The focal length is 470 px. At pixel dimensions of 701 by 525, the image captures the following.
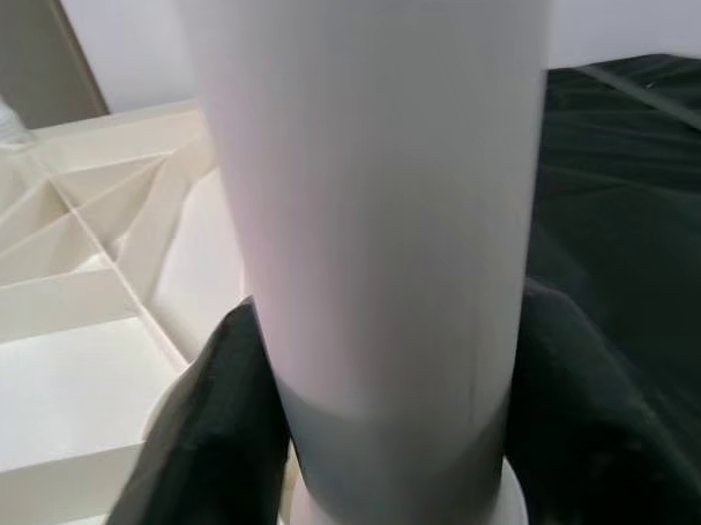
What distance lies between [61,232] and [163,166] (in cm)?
9.1

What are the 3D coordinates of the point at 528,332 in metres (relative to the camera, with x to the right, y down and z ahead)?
(0.024, 0.010, 0.064)

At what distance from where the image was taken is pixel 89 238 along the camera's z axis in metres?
0.296

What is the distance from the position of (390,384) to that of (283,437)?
0.023 metres

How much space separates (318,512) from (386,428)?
0.026 metres

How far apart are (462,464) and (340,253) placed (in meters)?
0.034

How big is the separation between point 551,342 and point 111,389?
0.618 ft

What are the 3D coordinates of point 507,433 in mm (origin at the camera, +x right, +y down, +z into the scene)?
(23, 25, 68)

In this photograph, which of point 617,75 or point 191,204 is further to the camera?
point 617,75

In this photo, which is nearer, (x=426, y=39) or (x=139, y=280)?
(x=426, y=39)

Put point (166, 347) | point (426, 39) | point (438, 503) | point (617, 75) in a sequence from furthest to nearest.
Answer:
point (617, 75) > point (166, 347) > point (438, 503) > point (426, 39)

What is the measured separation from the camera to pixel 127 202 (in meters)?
0.326

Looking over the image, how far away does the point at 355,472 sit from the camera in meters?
0.063

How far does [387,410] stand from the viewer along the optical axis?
0.057 metres

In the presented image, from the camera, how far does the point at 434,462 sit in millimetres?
61

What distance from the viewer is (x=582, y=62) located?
451mm

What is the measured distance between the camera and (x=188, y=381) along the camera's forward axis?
63 mm

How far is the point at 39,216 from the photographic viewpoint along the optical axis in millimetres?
324

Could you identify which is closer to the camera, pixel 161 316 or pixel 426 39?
pixel 426 39

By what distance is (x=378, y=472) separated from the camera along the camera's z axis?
0.062m

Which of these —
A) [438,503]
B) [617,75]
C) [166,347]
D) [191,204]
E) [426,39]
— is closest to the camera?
[426,39]

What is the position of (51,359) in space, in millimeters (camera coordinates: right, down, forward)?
(-137, 44, 213)

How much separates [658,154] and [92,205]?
403mm
